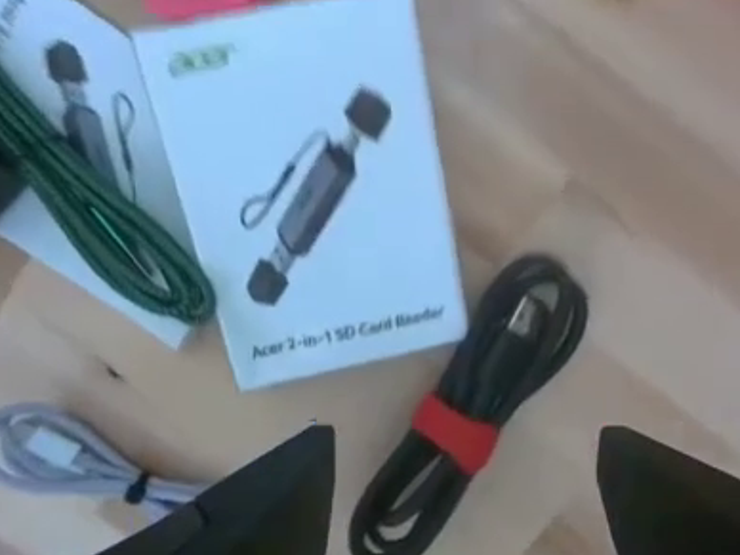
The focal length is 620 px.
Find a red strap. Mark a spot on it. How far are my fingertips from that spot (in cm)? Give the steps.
Where the fingertips would meet: at (470, 447), depth ≈ 10.9 cm
Red strap: at (466, 435), depth ≈ 21.7 cm
Forward = object depth − fingertip depth = 21.7 − 10.9 = 10.8 cm
Right of the fingertips ≈ 0.9 cm
Down from the fingertips ≈ 1.4 cm
Straight-line distance = √(forward² + right² + down²) = √(10.8² + 0.9² + 1.4²) = 10.9 cm
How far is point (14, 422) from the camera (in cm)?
22.6
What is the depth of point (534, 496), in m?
0.25
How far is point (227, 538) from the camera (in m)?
0.07
